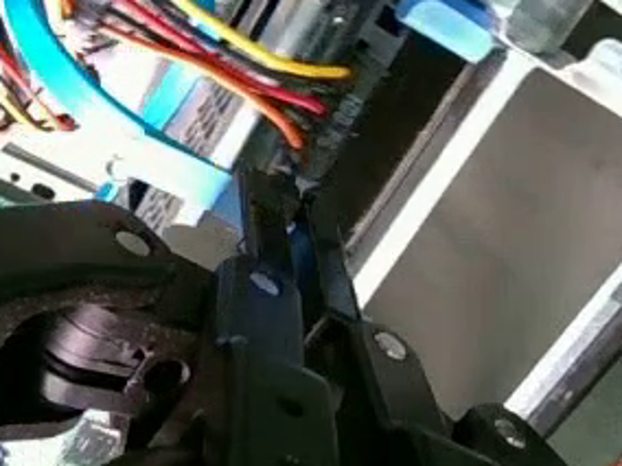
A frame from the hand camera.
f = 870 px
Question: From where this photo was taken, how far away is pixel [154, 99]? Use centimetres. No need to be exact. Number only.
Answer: 24

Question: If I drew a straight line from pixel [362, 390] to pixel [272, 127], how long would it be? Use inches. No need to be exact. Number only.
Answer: 3

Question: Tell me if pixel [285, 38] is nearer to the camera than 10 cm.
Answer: No

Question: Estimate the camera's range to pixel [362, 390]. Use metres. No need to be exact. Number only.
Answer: 0.12

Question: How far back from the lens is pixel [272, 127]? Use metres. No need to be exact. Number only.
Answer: 0.17

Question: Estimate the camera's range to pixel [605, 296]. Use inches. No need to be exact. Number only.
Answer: 7

